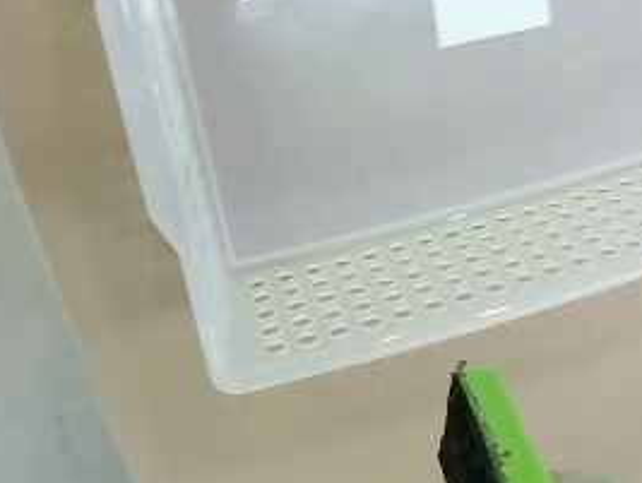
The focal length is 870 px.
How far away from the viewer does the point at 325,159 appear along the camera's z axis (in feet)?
1.154

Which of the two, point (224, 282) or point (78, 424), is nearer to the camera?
point (224, 282)

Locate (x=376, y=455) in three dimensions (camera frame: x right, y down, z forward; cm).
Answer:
(2.8, 10.3, 41.4)

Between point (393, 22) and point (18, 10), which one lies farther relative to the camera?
point (393, 22)

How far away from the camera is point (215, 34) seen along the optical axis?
0.323 metres

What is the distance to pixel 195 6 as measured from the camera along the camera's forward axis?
1.042ft

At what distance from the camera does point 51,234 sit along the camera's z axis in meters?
0.341

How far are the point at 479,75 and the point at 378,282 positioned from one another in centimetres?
9.4

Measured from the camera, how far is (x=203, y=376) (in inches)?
14.98

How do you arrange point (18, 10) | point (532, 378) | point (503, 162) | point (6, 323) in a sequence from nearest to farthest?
point (18, 10) → point (503, 162) → point (532, 378) → point (6, 323)

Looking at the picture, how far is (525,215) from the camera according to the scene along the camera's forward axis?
1.205 ft

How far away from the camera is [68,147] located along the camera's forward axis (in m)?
0.330

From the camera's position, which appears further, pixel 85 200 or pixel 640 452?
pixel 640 452

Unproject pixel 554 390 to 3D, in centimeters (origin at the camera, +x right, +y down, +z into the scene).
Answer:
(11.7, 7.5, 42.1)

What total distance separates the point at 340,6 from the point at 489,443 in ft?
0.777

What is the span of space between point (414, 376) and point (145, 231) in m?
0.143

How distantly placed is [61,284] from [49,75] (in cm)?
8.8

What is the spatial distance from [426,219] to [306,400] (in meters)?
0.099

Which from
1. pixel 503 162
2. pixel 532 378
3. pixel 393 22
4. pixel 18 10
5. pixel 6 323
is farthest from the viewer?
pixel 6 323

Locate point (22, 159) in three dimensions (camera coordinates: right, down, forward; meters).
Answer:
(-0.117, -0.031, 0.327)

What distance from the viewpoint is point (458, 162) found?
1.194 feet

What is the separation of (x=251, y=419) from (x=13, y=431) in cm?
102.8

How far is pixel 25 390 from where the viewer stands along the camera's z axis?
4.171 feet
